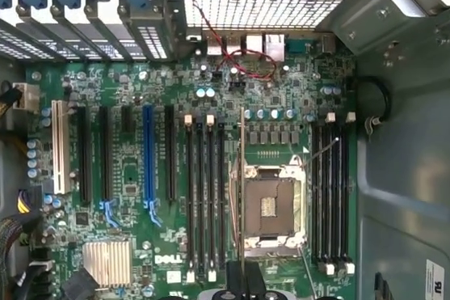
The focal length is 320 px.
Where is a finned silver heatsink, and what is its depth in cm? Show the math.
Location: (107, 259)
Edge pixels: (84, 265), (131, 264)
Size in pixels = √((131 - 84)² + (265 - 264)²) = 47 px
Actual size ≈ 4.5 cm
Distance = focal length × actual size / size in pixels = 320 × 4.5 / 47 = 30.6 cm
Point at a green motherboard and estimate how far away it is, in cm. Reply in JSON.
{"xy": [200, 107], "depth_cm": 31.5}
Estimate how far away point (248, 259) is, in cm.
32.1
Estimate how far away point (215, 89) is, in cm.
31.5
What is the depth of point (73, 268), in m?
0.312
